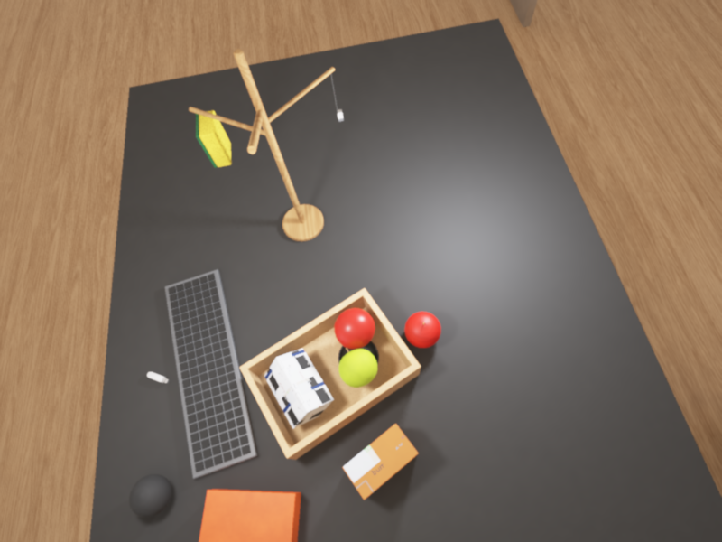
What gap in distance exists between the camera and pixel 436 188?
1.103 meters

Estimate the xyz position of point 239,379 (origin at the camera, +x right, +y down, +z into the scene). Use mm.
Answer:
(-257, 230, 923)

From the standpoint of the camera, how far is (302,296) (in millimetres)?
1007

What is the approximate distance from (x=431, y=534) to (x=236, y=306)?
2.020 feet

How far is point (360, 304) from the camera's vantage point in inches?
37.46

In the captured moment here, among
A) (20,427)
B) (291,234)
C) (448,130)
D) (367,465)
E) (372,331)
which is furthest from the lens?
(20,427)

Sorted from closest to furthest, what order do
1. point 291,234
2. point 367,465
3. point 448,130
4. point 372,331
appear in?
1. point 367,465
2. point 372,331
3. point 291,234
4. point 448,130

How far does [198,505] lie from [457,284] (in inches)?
27.41

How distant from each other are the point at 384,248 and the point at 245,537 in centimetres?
64.5

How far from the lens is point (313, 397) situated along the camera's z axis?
828mm

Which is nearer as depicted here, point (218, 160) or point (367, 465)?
point (367, 465)

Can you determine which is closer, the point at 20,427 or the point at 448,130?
the point at 448,130

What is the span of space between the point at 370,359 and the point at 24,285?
1.863m

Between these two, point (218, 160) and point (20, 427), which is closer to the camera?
point (218, 160)

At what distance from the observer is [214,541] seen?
0.768 meters

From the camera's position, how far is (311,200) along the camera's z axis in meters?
1.118

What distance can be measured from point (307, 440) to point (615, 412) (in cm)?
59.9

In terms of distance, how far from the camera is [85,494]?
1550 mm

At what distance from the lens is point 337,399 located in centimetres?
90.1

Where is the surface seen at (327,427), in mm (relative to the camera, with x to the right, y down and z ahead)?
(-63, 291, 811)

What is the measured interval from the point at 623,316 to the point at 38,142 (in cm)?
275.0

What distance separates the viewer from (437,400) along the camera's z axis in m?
0.887

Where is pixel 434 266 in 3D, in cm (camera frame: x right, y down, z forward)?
(17.1, -0.9, 101.2)
